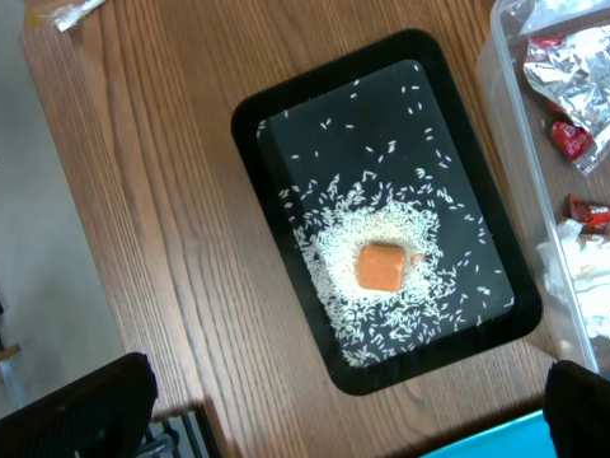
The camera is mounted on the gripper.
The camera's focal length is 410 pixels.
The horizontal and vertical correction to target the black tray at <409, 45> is 53 mm right and 59 mm up.
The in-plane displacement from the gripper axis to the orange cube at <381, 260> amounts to 27 mm right and 107 mm down.
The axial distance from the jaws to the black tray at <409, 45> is 331 mm.
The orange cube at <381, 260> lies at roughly 356 mm from the camera.
